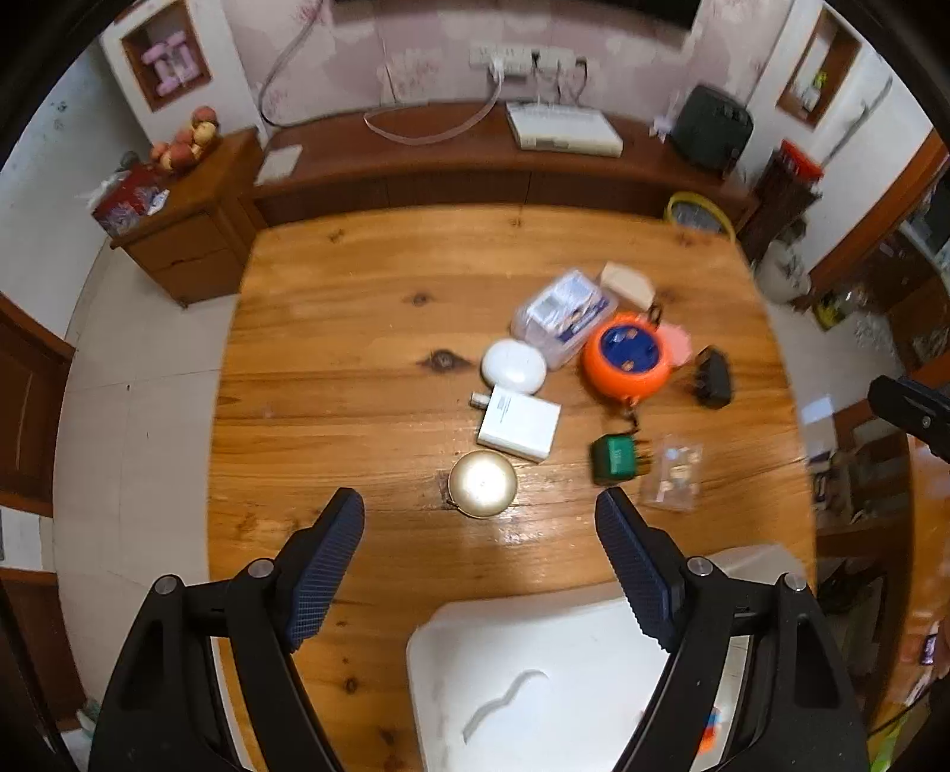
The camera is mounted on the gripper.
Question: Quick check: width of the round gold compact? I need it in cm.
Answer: 5.1 cm

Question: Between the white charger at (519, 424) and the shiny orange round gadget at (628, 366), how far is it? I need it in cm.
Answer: 9.8 cm

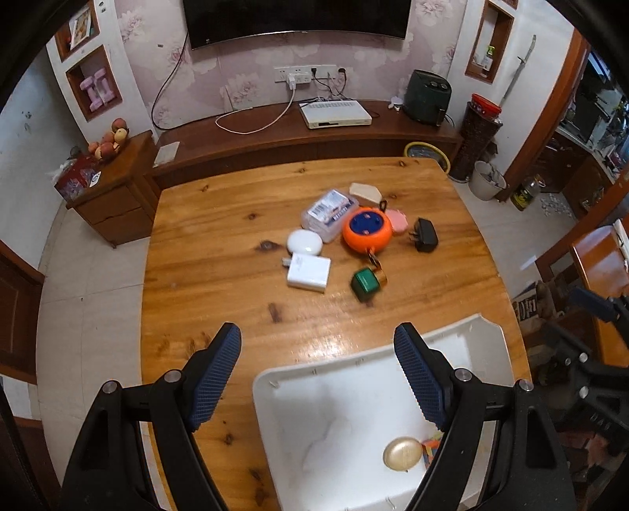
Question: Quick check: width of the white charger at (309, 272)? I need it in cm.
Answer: 5.6 cm

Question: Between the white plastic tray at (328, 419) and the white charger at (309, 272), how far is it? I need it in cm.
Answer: 20.5 cm

